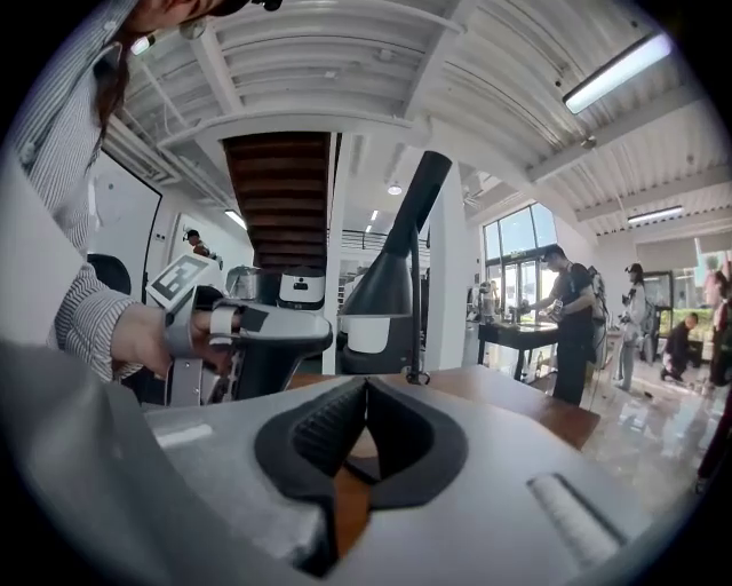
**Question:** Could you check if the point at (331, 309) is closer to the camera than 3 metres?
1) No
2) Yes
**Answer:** 2)

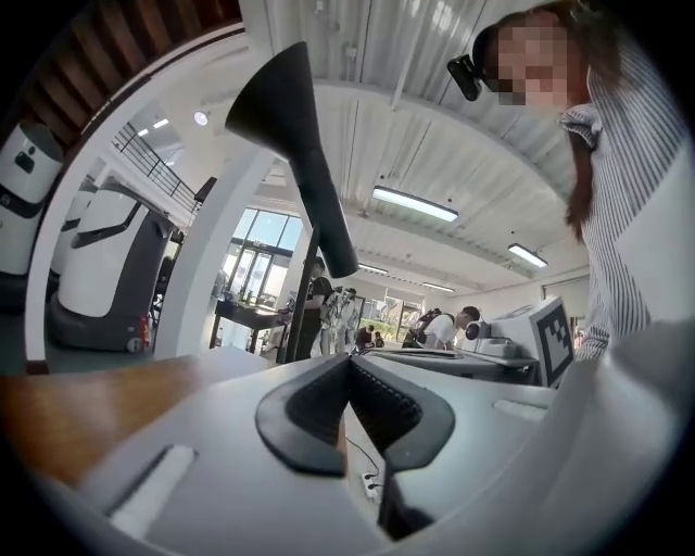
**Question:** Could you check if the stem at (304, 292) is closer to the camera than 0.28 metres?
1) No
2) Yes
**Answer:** 2)

